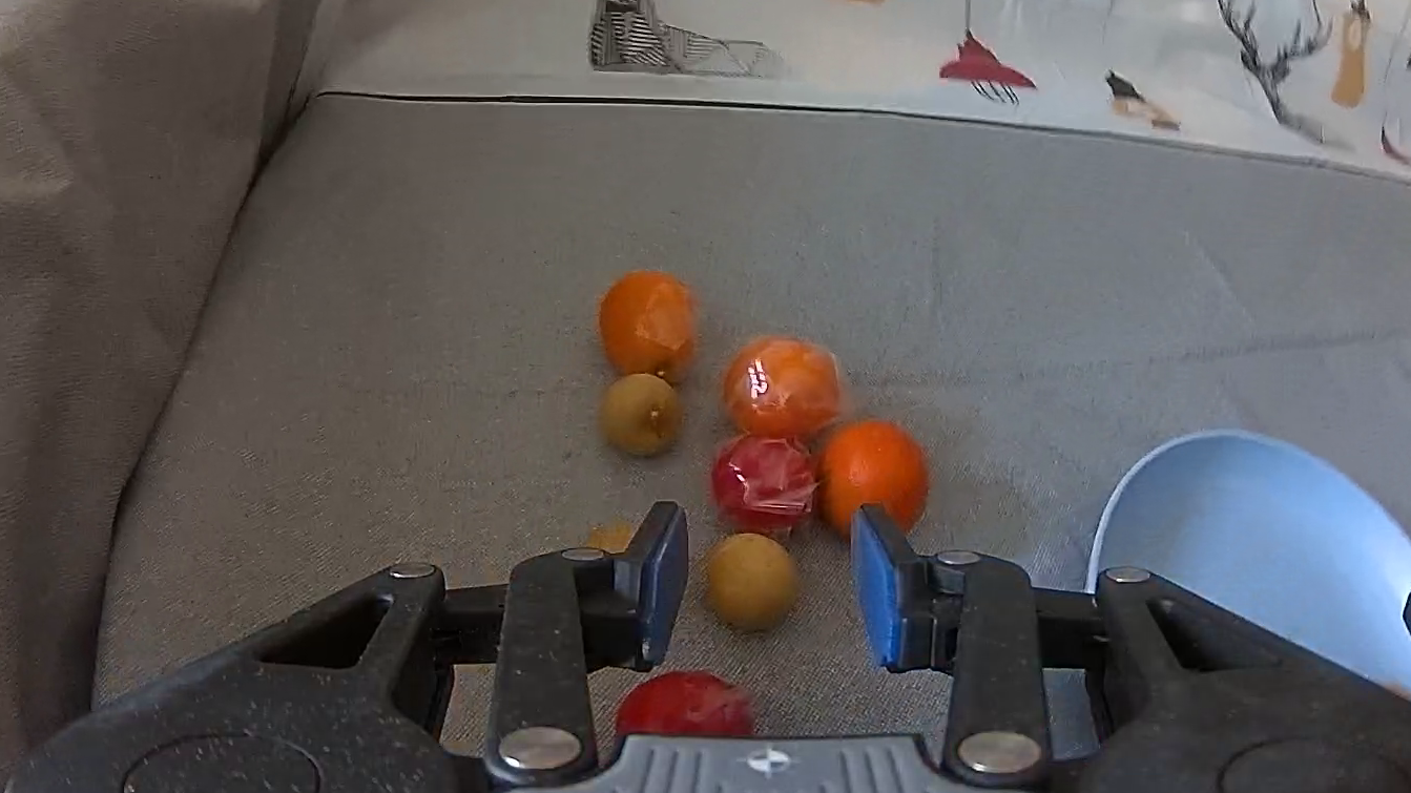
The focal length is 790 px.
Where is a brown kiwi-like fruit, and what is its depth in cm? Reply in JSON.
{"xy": [641, 412], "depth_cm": 24.4}
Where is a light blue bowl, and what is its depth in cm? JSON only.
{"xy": [1248, 521], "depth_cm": 27.0}
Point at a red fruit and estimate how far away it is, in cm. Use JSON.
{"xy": [682, 701], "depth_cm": 17.1}
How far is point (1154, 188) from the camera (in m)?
0.47
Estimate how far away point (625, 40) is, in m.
0.45
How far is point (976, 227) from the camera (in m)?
0.39
